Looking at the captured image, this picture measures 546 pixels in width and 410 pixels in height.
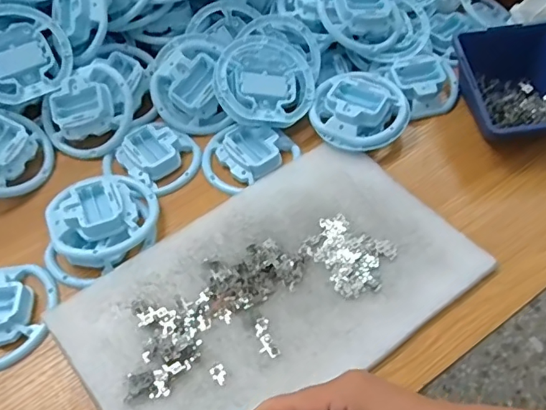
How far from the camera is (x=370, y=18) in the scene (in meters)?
0.55

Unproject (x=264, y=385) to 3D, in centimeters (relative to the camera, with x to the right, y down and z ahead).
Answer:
(-0.6, 14.1, 38.0)

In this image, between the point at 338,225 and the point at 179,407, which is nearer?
the point at 179,407

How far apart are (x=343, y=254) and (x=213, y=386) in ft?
0.52

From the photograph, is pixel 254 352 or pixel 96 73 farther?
pixel 96 73

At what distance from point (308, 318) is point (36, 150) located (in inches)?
13.55

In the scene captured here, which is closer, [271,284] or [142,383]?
[142,383]

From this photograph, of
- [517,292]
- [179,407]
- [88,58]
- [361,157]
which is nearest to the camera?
[179,407]

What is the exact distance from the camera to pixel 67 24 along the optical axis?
0.57m

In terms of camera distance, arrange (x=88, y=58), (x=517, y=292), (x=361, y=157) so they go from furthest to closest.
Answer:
1. (x=88, y=58)
2. (x=361, y=157)
3. (x=517, y=292)

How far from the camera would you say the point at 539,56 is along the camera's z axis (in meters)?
0.54

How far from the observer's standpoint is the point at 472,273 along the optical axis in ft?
1.40

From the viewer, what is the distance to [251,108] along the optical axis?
0.53m

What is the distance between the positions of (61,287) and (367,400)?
30.0 cm

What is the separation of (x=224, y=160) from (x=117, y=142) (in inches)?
4.67

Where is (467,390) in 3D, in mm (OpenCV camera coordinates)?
(424, 405, 1035)

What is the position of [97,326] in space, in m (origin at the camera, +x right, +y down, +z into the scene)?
(-0.149, 0.104, 0.424)

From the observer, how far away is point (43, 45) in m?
0.55

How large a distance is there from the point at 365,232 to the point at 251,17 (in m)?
0.31

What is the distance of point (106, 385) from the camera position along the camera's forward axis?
39.2 cm

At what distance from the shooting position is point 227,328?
414 mm

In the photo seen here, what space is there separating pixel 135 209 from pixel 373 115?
25.8 centimetres

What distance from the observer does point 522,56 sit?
55.0 centimetres
